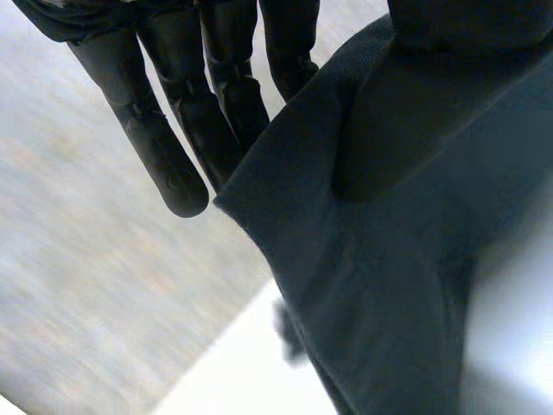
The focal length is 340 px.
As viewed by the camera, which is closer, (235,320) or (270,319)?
(270,319)

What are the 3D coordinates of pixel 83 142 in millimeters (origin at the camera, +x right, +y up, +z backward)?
(-307, 108, -532)

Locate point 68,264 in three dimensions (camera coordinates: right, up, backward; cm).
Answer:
(-32.6, -8.4, -52.6)

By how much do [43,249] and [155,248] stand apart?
16.5 cm

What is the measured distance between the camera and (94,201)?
53.5 cm

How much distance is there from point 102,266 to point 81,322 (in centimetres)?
9.1

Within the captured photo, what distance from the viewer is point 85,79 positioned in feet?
1.751

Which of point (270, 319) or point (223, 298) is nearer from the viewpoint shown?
point (270, 319)

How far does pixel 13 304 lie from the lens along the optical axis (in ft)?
1.661

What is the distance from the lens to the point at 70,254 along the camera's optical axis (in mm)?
526

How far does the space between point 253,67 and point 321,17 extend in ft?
0.555

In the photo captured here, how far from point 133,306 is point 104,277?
0.065 m

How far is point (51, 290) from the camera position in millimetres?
519

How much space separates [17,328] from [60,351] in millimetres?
70

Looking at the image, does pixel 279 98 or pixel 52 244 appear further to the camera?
pixel 279 98

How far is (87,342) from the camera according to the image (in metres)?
0.531

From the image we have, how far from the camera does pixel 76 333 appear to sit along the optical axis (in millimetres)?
527

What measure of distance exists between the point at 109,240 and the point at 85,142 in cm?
16.1

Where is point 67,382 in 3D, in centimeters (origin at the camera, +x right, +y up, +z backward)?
(-32.6, -26.8, -52.3)

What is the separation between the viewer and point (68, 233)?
0.526 metres

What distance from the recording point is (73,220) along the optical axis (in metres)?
0.528
